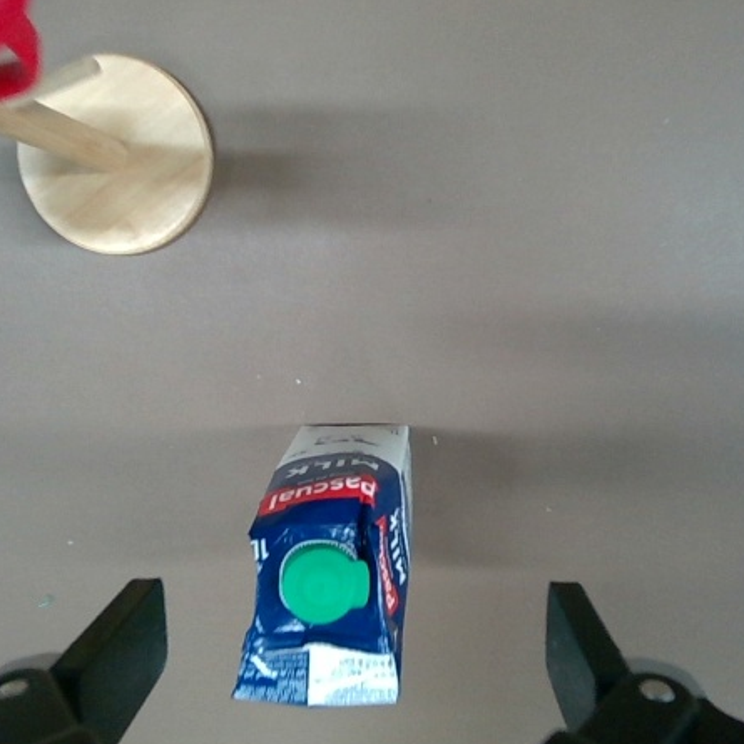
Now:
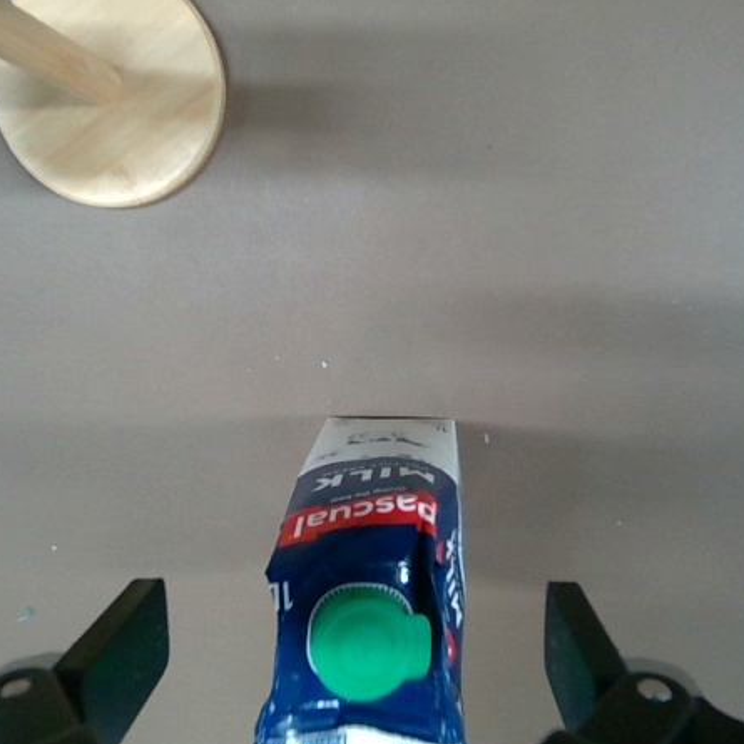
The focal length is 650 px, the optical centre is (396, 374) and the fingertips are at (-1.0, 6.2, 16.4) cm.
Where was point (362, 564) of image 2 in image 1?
[319, 526]
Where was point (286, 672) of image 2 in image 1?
[264, 607]
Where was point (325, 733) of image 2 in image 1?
[293, 649]
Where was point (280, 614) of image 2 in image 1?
[259, 562]
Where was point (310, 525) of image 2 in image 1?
[281, 500]
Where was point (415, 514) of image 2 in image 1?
[358, 490]
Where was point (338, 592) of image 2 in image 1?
[301, 547]
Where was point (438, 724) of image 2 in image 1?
[376, 640]
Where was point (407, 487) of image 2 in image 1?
[355, 472]
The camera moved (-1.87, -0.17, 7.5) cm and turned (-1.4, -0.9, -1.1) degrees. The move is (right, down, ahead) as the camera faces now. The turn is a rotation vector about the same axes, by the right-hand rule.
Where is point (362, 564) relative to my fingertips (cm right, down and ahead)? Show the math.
Match in image 1: (319, 526)
Lens distortion: small
With the camera's turn undone = (319, 526) rotated by (1.4, 0.9, 1.1) degrees = (327, 508)
Disparity in y = 508 - 564 = -56 px
Pixels from centre = 508 - 374 = 134 px
Depth = (focal length · move down - pixels from centre · move ahead) / disparity = (650 · (-0.17) - 134 · 7.5) / (-56) = (-110.5 - 1005) / (-56) = -1115.5 / (-56) = 19.9 cm
Right of the camera = (x - centre x) · depth / focal length = (362 - 396) · 19.9 / 650 = -1.0 cm
Down from the camera = (y - centre y) · depth / focal length = (564 - 374) · 19.9 / 650 = 5.8 cm
From the fingertips = (right, down, depth) - fingertips = (-1.0, 5.8, 19.9) - (-1.0, 6.2, 16.4) = (0.0, -0.4, 3.5) cm
If I closed now, would that point be between the fingertips? no
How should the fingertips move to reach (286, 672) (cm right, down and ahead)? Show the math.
Match in image 1: (264, 607)
Lens distortion: small
With the camera's turn undone = (264, 607) rotated by (1.4, 0.9, 1.1) degrees = (271, 586)
Disparity in y = 586 - 672 = -86 px
Pixels from centre = 586 - 374 = 212 px
Depth = (focal length · move down - pixels from centre · move ahead) / disparity = (650 · (-0.17) - 212 · 7.5) / (-86) = (-110.5 - 1590) / (-86) = -1700.5 / (-86) = 19.8 cm
Right of the camera = (x - centre x) · depth / focal length = (286 - 396) · 19.8 / 650 = -3.4 cm
Down from the camera = (y - centre y) · depth / focal length = (672 - 374) · 19.8 / 650 = 9.1 cm
From the fingertips = (right, down, depth) - fingertips = (-3.4, 9.1, 19.8) - (-1.0, 6.2, 16.4) = (-2.4, 2.9, 3.4) cm
If I closed now, would that point be between the fingertips? no
